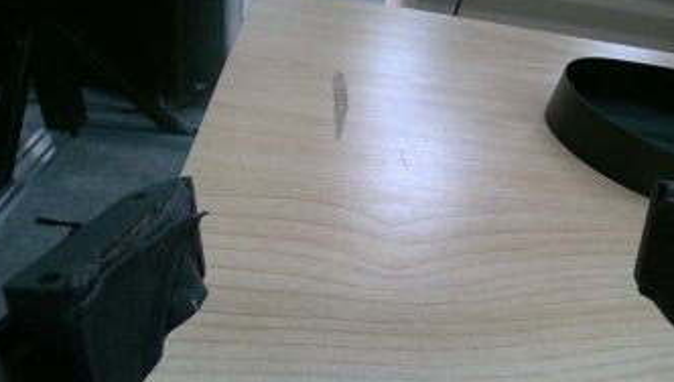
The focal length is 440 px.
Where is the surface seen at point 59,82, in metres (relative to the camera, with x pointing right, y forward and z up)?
(-0.754, 1.261, 0.297)

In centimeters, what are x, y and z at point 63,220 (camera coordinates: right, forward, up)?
(-66.2, 112.8, -7.2)

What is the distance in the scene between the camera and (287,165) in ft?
0.76

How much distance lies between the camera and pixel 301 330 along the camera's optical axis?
0.16m

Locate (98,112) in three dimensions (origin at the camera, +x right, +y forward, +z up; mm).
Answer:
(-766, 1484, 253)

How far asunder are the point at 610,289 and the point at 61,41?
55.26 inches

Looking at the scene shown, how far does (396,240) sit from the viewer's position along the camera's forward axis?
19.9 centimetres

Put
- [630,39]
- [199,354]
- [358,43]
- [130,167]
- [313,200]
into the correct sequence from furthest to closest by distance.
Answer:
[630,39] → [130,167] → [358,43] → [313,200] → [199,354]

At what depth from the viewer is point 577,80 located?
325 mm

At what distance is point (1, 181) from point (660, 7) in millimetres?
2106

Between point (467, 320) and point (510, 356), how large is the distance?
2.0 centimetres

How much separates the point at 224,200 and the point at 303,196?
36mm

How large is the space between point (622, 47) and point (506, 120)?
1.032ft

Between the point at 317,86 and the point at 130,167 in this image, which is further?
the point at 130,167

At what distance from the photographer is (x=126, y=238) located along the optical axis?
6.9 cm

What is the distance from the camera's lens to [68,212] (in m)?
1.15

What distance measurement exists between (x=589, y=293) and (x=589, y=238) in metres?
0.04

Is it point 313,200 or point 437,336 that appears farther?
point 313,200

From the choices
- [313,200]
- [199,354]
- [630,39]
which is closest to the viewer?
[199,354]

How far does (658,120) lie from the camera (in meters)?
0.33

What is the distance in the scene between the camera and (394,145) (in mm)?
261

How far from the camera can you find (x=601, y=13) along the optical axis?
1.50m
